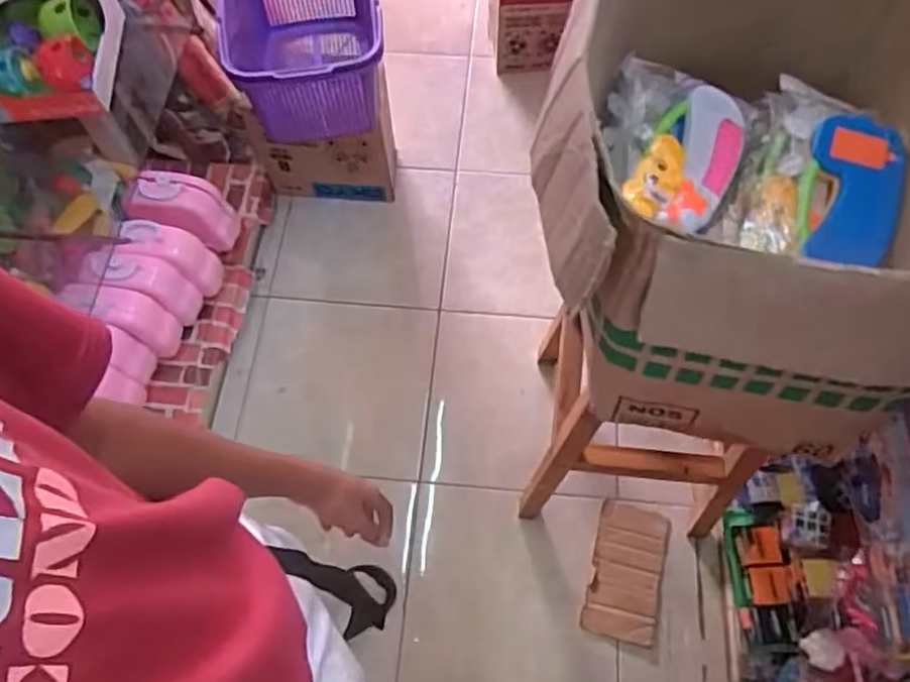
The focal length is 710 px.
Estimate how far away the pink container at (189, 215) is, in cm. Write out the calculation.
Edges: (130, 187), (240, 230)
Real size ≈ 24.4 cm
Size in the image = √((240 - 130)² + (230 - 187)²) = 118 px
Distance from the camera = focal length × real size / size in the image = 710 × 24.4 / 118 = 146.8 cm
